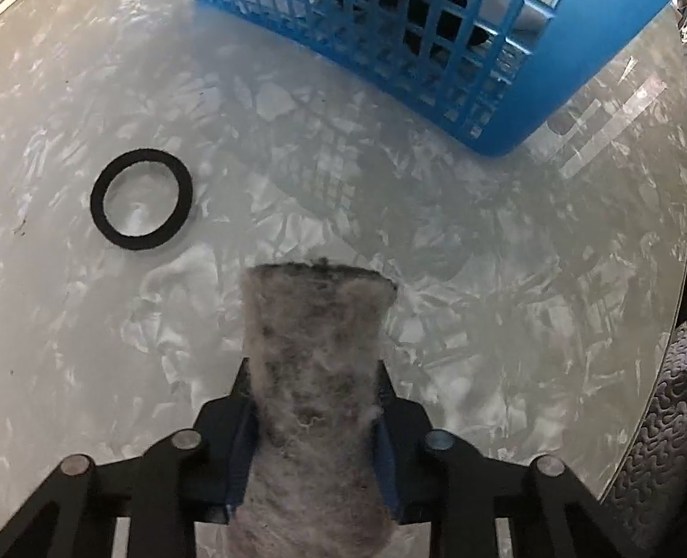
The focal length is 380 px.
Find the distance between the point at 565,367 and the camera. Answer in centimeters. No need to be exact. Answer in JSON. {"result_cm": 14}
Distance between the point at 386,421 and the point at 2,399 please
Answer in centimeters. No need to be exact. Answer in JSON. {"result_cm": 16}
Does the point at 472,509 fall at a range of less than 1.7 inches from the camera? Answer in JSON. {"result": false}
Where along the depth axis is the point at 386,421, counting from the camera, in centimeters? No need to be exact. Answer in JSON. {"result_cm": 9}
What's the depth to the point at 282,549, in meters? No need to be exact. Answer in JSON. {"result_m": 0.08}
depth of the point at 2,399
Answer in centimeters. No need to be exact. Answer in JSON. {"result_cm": 11}
